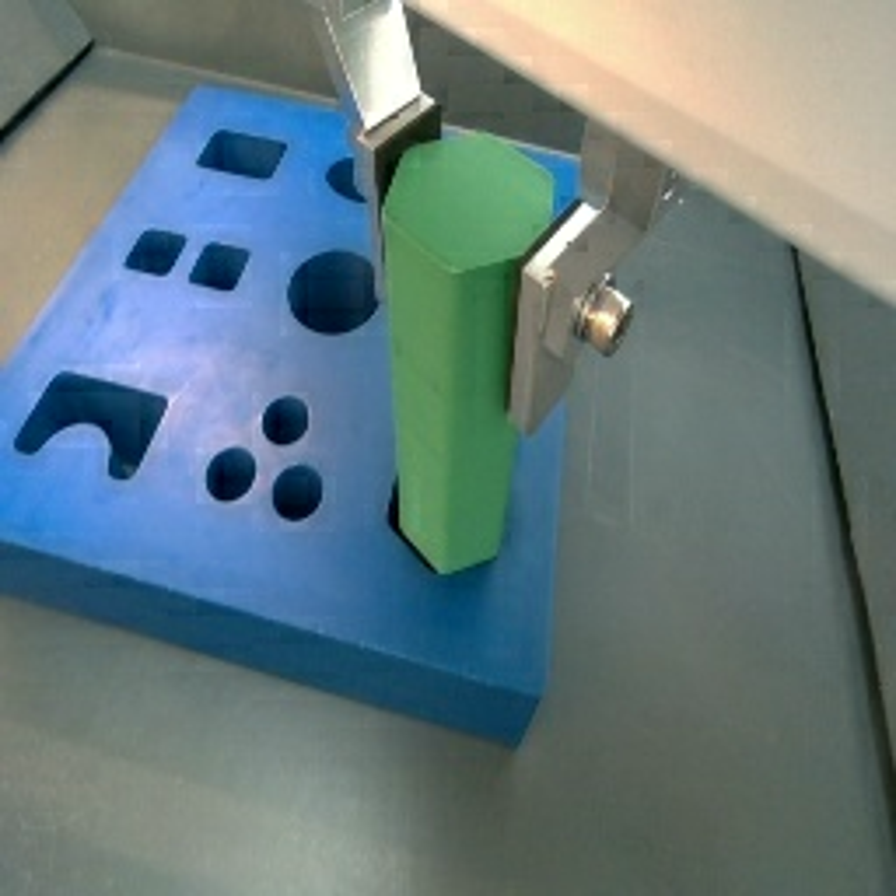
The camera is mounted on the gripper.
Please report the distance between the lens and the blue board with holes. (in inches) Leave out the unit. 8.3
